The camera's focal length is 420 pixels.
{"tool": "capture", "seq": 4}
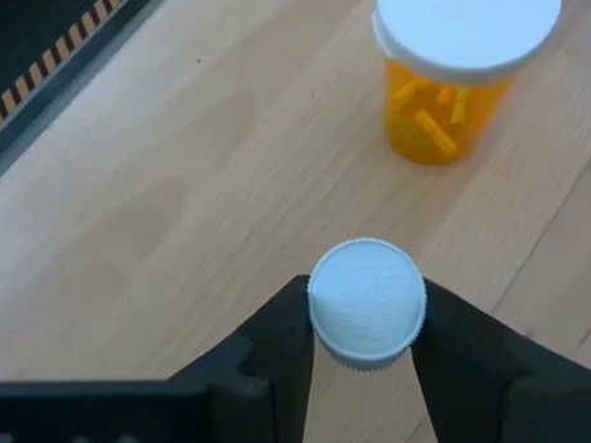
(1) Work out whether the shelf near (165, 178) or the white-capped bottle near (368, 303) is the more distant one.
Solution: shelf
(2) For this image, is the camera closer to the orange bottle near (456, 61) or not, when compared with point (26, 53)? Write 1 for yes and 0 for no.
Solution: 1
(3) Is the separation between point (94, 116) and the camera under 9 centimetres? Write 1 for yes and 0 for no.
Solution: 0
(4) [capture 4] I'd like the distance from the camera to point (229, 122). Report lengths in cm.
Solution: 17.9
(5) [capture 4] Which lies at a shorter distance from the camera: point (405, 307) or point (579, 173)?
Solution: point (405, 307)
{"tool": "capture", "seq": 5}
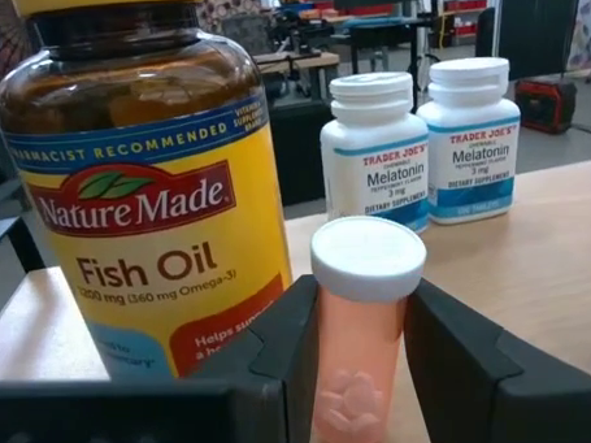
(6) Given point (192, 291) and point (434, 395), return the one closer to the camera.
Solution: point (434, 395)
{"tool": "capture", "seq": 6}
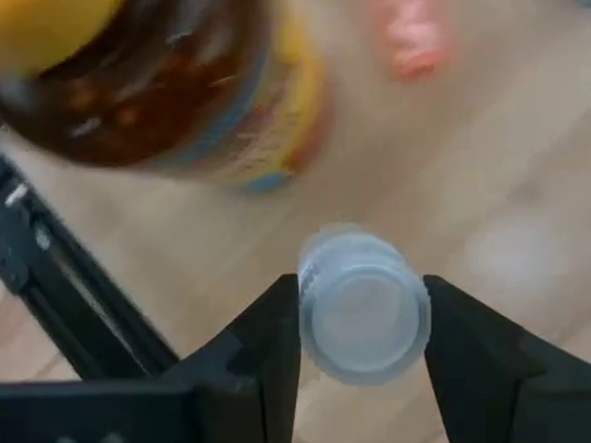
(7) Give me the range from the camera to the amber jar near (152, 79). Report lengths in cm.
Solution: 9.2
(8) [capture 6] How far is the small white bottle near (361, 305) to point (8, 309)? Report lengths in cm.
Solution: 41.7
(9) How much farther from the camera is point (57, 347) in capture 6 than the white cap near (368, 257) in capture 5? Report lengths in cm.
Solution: 29.5
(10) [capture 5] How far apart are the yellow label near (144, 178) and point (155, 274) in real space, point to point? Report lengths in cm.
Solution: 2.7
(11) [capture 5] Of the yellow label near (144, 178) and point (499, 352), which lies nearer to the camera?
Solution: point (499, 352)
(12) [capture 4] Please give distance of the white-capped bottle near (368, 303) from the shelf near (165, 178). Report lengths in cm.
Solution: 11.9
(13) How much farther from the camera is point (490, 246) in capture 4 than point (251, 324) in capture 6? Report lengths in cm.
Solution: 6.9
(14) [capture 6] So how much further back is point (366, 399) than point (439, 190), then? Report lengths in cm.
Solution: 15.5
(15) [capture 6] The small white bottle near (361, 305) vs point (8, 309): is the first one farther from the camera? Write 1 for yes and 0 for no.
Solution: 0
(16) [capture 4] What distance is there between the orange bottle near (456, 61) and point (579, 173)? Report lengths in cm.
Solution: 9.0
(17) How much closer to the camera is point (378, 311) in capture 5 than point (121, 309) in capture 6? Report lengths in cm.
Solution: 27.7
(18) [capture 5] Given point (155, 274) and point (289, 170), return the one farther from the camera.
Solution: point (289, 170)
